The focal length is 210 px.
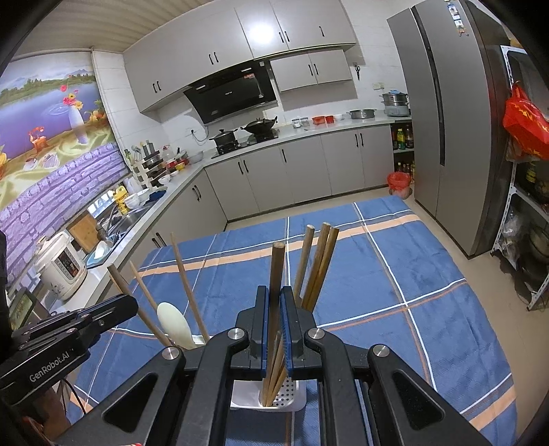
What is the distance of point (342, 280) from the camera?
352mm

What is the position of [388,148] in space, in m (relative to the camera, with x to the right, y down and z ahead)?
(1.236, -0.935, 1.818)

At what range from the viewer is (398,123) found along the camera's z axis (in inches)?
67.23

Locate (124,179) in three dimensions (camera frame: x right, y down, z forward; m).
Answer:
(-1.331, -0.529, 1.526)

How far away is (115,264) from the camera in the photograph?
79.3 centimetres

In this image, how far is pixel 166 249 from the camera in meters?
0.637

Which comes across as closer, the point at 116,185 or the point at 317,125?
the point at 116,185

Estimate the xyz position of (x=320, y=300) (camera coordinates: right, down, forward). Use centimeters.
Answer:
(8.2, 10.5, 33.2)

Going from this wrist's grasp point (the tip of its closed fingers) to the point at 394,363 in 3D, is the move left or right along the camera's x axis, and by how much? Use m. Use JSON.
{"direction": "right", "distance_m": 0.044}

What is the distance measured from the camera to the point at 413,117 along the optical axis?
4.056 feet

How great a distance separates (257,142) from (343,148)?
86.0 cm

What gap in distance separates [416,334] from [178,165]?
2.508m

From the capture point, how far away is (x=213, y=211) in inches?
81.20

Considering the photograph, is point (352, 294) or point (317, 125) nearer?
point (352, 294)

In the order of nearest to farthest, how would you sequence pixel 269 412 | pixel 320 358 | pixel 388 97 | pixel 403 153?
pixel 320 358
pixel 269 412
pixel 388 97
pixel 403 153

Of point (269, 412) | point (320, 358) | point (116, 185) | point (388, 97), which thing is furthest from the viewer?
point (388, 97)

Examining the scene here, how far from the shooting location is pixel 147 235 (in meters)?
1.063

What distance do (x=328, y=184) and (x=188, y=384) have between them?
2228mm

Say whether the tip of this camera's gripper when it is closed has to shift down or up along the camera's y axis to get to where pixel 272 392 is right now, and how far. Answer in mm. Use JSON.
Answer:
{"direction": "down", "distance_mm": 95}

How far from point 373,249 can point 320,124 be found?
209.7 cm

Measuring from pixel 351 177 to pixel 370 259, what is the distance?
1928 mm

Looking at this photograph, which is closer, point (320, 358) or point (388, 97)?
point (320, 358)

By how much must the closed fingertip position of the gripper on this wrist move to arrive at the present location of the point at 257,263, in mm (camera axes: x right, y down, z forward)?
(-31, 20, 330)

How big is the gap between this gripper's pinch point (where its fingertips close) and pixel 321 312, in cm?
21.8

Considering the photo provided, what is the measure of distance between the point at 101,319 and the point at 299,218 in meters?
0.502

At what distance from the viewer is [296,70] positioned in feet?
5.357

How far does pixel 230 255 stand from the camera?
513 mm
